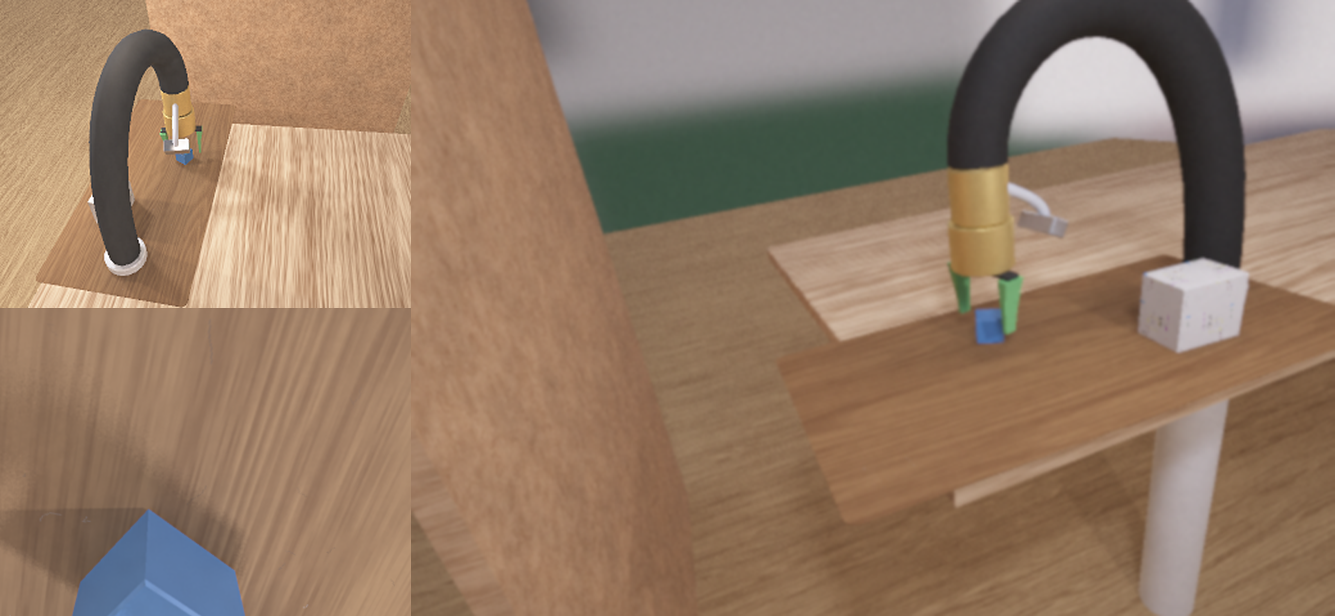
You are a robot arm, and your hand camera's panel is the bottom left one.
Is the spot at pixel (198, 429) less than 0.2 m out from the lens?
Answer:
yes
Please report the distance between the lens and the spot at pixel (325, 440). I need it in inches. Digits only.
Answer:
5.2
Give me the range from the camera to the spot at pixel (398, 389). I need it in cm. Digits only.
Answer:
12.8
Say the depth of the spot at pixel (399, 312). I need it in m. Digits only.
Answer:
0.120
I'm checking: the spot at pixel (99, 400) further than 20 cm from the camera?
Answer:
no
